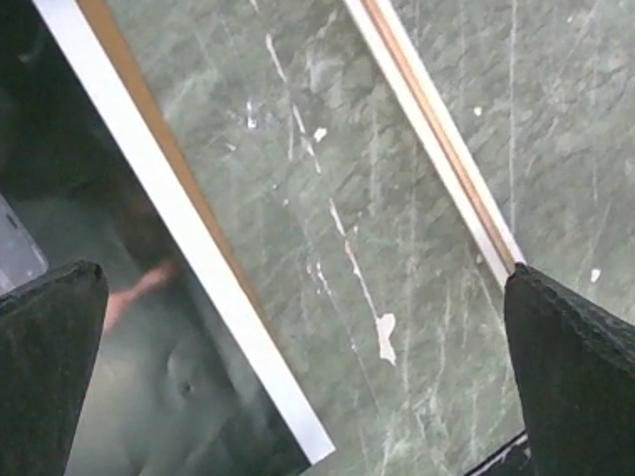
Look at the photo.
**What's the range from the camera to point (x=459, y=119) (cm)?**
45.0 centimeters.

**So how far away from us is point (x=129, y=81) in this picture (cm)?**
35.7 centimeters.

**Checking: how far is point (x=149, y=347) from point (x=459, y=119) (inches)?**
9.1 inches.

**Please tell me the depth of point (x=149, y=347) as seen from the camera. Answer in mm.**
382 millimeters.

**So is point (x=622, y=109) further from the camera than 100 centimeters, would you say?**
No.

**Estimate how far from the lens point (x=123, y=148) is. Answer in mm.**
359 millimeters.

